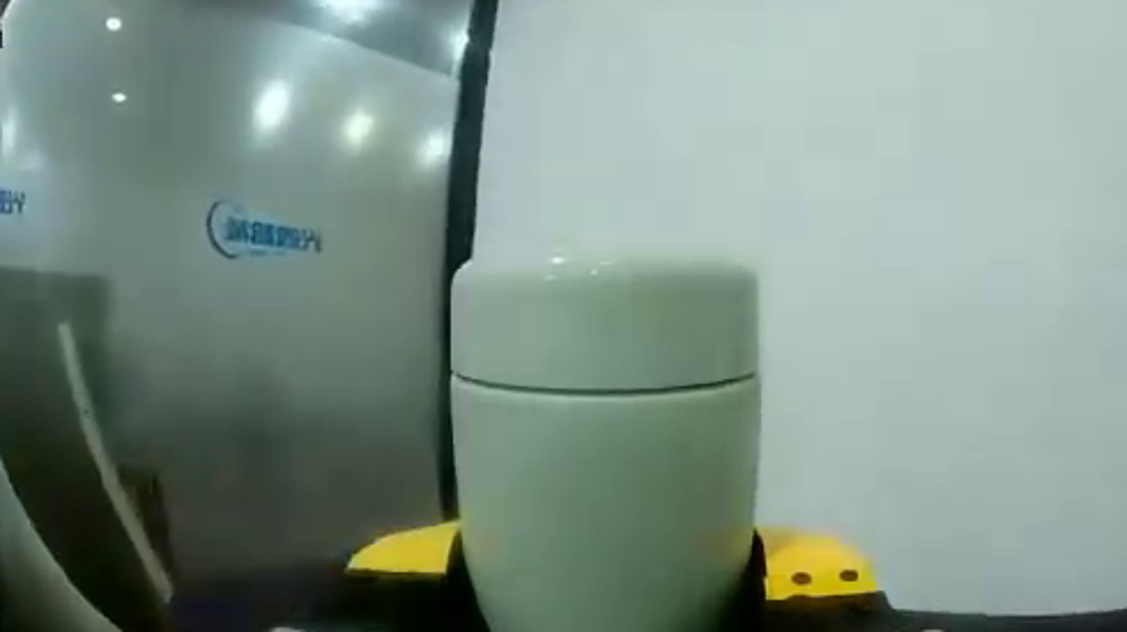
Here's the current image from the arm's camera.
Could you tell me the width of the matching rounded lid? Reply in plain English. The physical width of the matching rounded lid comes out to 1.8 cm.
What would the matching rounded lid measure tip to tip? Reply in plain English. From one end to the other, the matching rounded lid is roughly 5.0 cm.
